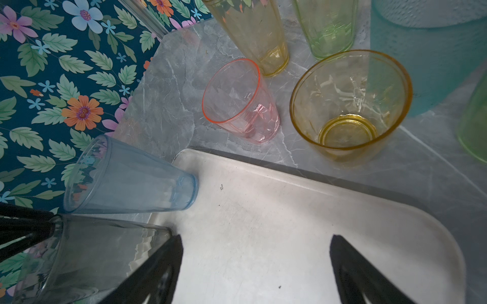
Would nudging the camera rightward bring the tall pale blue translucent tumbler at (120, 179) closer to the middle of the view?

no

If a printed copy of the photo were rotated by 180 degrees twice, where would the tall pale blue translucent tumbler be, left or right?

left

